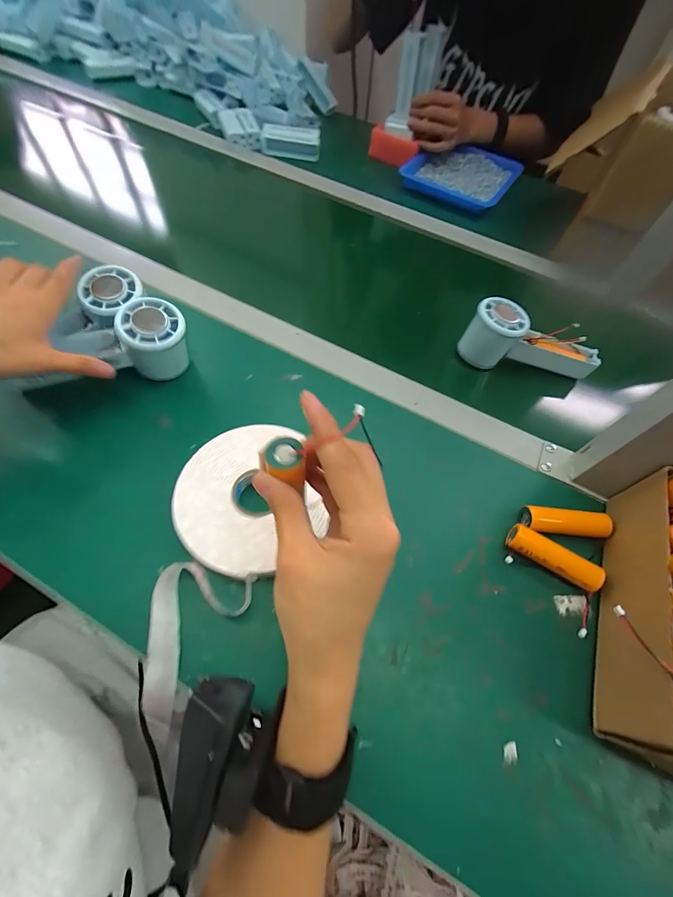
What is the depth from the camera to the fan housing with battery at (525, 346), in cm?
40.3
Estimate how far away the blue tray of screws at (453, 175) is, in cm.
65.1
